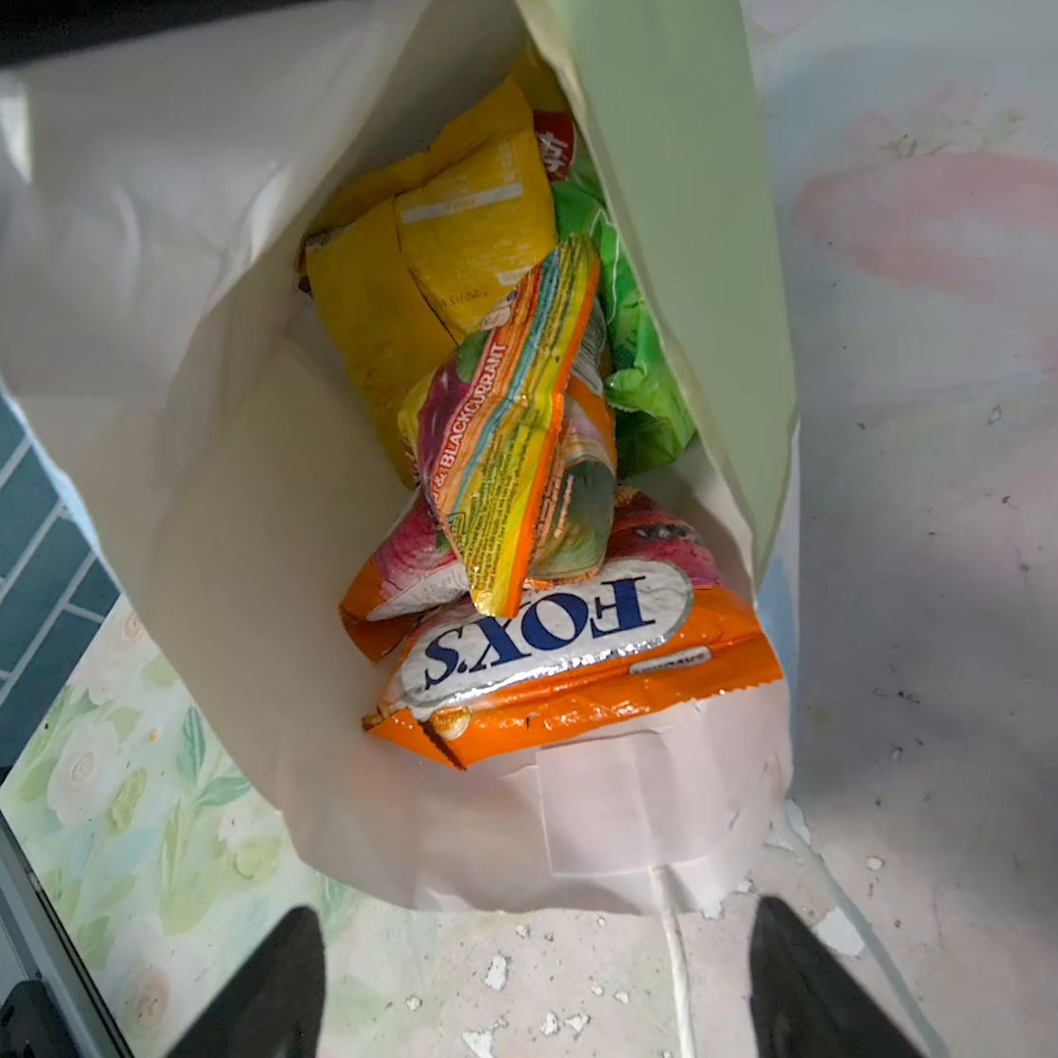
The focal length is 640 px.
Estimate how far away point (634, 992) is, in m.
0.239
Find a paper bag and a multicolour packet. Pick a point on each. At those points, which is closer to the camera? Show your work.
Paper bag: pixel (81, 157), depth ≈ 9.7 cm
Multicolour packet: pixel (633, 641), depth ≈ 17.4 cm
Depths: 9.7 < 17.4
Closer: paper bag
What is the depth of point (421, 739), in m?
0.195
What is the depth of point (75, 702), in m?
0.473
